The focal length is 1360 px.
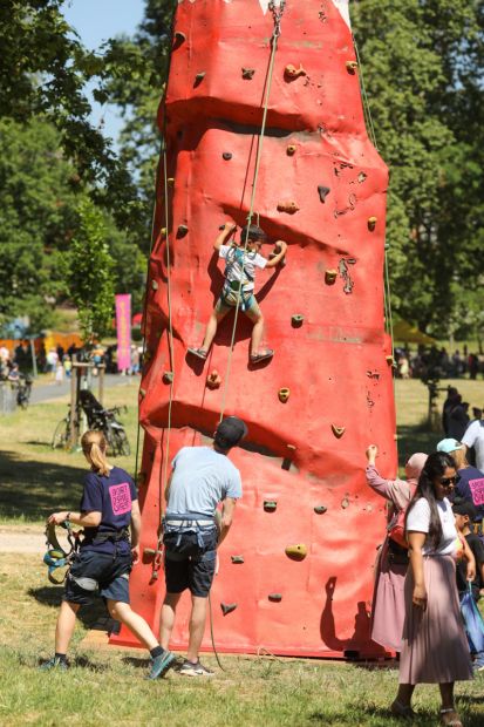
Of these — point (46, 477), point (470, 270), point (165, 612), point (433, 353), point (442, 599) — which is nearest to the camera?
point (442, 599)

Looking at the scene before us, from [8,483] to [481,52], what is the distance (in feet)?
120

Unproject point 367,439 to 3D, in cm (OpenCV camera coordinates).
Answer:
(105, 63, 1141)

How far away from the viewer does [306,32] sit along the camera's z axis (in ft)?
37.6

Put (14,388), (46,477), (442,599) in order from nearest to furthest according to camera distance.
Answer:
(442,599), (46,477), (14,388)

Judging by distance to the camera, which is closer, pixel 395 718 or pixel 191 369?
pixel 395 718

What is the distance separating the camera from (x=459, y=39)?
53531mm

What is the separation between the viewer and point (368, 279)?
37.8ft

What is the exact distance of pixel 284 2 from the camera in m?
11.4

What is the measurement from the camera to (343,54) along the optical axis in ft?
38.2

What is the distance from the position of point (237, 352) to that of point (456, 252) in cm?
4798

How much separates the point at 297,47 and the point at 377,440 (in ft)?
11.0

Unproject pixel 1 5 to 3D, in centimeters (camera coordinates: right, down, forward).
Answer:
(-341, -509, 1934)

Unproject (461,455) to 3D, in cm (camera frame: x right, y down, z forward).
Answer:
(177, 74, 1098)

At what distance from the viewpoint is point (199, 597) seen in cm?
912

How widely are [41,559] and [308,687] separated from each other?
20.3 ft

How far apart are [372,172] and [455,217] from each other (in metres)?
46.1

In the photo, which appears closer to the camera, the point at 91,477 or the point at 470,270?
the point at 91,477

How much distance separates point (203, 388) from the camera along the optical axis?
11070mm

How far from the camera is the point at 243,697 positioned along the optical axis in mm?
8617

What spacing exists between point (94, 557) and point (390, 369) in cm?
375

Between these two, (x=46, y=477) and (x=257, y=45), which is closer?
(x=257, y=45)

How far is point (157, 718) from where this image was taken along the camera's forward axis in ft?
25.5
